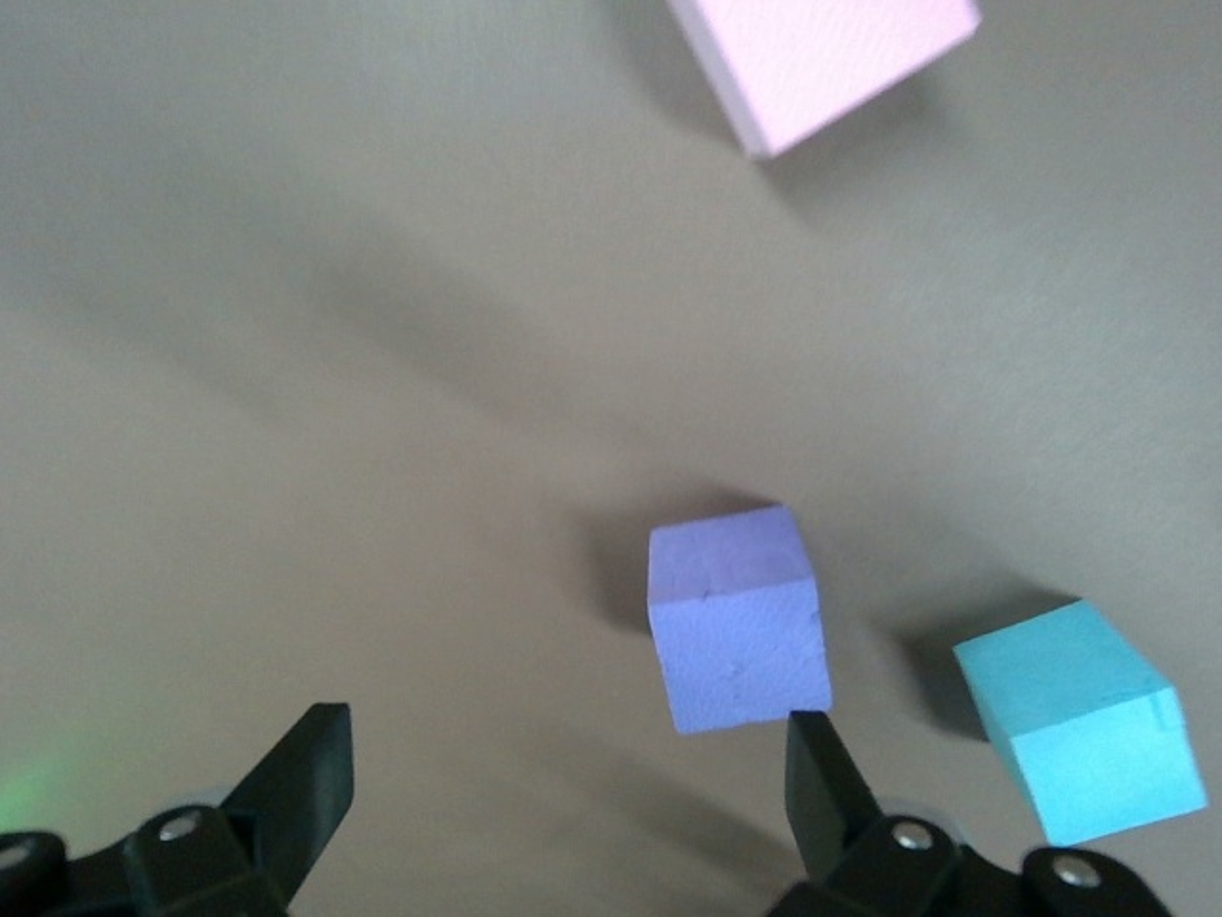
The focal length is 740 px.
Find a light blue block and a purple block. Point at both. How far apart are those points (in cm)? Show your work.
Light blue block: at (1083, 721), depth ~ 27.2 cm
Purple block: at (736, 625), depth ~ 26.0 cm
Gap in the image plane ~ 13.7 cm
Depth gap = 27.2 - 26.0 = 1.2 cm
Straight-line distance = sqrt(gap in the image plane**2 + depth gap**2) = sqrt(13.7**2 + 1.2**2) = 13.8 cm
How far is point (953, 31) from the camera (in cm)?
18.7
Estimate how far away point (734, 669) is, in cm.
26.8
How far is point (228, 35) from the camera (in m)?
0.26
